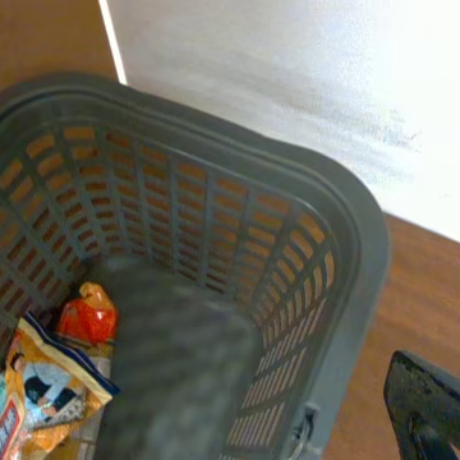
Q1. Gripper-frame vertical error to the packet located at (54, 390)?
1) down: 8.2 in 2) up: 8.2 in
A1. 1

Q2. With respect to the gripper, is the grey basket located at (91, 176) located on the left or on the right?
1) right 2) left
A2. 2

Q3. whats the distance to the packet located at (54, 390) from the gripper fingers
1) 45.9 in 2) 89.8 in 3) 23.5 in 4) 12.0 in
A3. 4

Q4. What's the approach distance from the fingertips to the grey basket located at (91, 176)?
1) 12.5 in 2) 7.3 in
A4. 1

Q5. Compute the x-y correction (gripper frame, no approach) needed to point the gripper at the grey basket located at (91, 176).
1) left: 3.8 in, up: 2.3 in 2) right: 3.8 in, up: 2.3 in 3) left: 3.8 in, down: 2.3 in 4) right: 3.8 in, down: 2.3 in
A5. 3

